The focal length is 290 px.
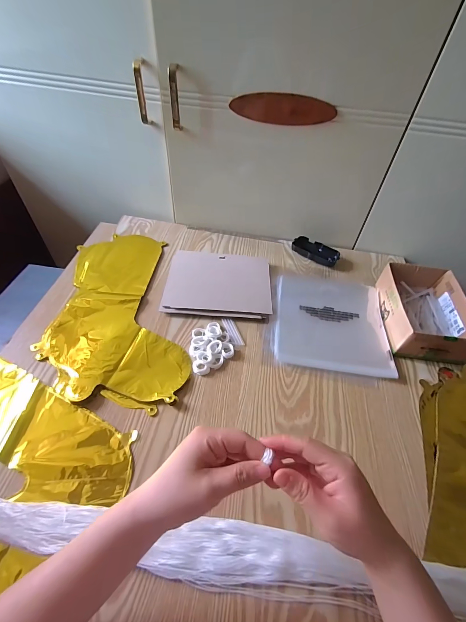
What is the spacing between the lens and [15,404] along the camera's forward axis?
0.42m

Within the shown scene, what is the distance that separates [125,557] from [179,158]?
2.161 ft

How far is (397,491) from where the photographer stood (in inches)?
15.09

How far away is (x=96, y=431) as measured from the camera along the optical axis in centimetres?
40.9

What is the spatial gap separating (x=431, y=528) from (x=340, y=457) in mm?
249

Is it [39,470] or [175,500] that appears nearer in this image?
[175,500]

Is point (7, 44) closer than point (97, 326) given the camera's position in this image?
No

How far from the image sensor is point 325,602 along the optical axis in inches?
12.12

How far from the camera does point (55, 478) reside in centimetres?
36.9

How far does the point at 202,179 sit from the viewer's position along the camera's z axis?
662 mm

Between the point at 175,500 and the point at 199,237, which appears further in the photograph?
the point at 199,237

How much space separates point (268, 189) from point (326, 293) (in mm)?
289

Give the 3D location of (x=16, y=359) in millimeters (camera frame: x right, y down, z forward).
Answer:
(-358, 81, 477)

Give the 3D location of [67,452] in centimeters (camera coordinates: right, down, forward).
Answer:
(-22.2, 19.0, 38.7)

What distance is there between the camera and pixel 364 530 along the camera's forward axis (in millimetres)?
218

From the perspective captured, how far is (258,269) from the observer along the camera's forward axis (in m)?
0.63

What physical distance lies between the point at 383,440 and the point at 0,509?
49.4 cm

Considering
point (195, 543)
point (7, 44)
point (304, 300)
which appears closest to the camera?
point (195, 543)

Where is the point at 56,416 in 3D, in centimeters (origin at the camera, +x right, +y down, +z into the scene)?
(-25.7, 15.3, 41.9)

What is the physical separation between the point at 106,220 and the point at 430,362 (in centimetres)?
86.4

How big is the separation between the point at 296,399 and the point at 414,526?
0.671ft

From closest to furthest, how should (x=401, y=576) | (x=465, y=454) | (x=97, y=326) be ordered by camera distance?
(x=401, y=576)
(x=465, y=454)
(x=97, y=326)

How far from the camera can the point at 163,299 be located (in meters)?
0.56
